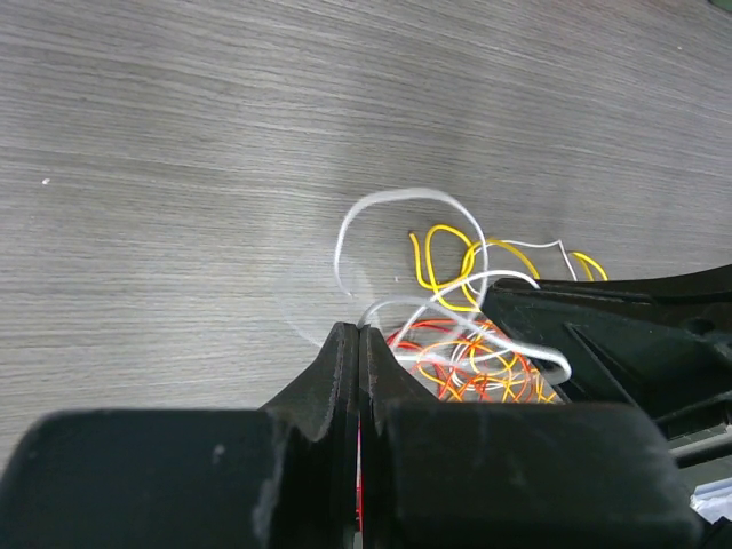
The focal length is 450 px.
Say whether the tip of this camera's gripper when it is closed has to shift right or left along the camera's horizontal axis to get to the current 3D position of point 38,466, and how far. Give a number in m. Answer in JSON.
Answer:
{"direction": "left", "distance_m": 0.019}

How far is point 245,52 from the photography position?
0.229 meters

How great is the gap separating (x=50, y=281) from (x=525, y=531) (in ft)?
0.856

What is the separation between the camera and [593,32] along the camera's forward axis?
309mm

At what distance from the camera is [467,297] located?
332 millimetres

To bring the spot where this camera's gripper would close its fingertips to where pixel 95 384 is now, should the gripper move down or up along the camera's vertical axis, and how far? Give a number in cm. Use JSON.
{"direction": "down", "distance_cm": 4.2}

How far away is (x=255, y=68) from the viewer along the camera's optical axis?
0.233m

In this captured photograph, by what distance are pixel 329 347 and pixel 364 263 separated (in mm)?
182

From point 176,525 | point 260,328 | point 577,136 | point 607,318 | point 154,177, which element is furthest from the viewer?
point 577,136

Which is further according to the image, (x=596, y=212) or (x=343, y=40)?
(x=596, y=212)

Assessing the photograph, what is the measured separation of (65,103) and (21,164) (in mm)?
35

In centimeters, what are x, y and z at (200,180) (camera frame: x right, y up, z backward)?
(-8.9, 5.2, -23.9)

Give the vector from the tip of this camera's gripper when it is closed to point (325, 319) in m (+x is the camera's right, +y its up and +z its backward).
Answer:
(-0.024, -0.010, -0.145)

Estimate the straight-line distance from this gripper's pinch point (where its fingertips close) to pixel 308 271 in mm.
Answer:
136

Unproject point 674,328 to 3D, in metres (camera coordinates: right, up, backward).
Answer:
(0.111, -0.019, -0.161)

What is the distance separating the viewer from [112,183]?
22.4 centimetres

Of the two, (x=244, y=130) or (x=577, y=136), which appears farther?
(x=577, y=136)

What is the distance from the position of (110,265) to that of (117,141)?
6.4cm

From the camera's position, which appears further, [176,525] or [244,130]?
[244,130]

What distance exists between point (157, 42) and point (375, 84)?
116 mm

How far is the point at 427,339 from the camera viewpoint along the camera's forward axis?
331 mm

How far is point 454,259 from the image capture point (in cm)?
32.0

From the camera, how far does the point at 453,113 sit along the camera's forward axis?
0.937ft

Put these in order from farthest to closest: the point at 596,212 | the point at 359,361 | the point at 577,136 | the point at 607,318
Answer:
1. the point at 596,212
2. the point at 577,136
3. the point at 607,318
4. the point at 359,361

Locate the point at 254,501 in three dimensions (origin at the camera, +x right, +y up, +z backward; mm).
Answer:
(-7, -15, -30)

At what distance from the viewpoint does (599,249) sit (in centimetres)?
37.6

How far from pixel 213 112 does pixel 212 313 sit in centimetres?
11.2
